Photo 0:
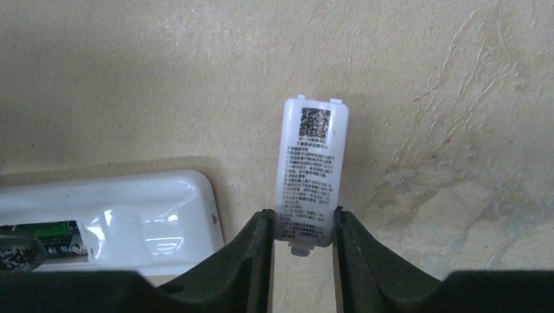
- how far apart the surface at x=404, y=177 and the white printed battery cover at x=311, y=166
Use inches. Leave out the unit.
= 2.0
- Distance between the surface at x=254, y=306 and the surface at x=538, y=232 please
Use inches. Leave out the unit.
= 5.6
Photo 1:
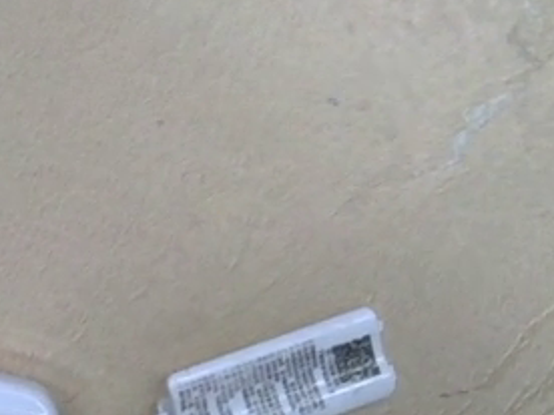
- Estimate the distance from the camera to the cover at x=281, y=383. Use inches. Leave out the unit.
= 8.5
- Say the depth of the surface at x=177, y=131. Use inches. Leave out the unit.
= 8.5
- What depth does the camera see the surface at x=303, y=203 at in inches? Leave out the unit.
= 8.8
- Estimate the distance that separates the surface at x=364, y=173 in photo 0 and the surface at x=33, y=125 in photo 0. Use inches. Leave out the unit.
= 6.3
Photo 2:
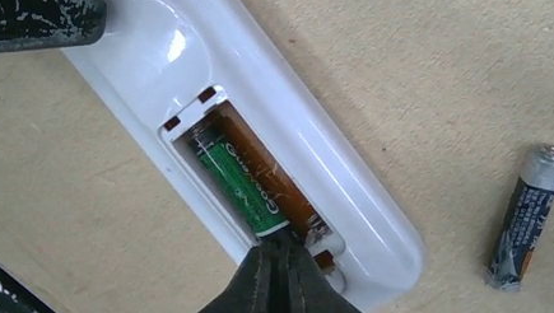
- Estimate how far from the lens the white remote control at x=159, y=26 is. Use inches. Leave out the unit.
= 5.6
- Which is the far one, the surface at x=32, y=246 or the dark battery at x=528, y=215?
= surface at x=32, y=246
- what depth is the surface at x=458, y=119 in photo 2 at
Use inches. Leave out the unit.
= 5.9
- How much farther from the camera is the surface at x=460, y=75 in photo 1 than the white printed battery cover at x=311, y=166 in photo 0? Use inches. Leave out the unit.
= 3.6
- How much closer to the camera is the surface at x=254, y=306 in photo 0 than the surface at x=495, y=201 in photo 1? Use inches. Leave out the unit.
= 5.8
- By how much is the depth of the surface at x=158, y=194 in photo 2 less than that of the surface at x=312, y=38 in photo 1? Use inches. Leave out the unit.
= 1.6
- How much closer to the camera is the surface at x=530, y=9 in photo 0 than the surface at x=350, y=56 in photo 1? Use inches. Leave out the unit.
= 3.5
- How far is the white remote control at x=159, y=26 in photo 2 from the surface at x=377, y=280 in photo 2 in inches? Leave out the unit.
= 3.5
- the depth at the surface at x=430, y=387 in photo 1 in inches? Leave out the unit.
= 9.1
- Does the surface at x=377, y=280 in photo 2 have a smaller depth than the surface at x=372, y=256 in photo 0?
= no
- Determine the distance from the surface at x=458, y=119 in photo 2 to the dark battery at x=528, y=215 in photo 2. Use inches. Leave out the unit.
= 1.2
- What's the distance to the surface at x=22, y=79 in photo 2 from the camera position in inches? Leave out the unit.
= 7.2
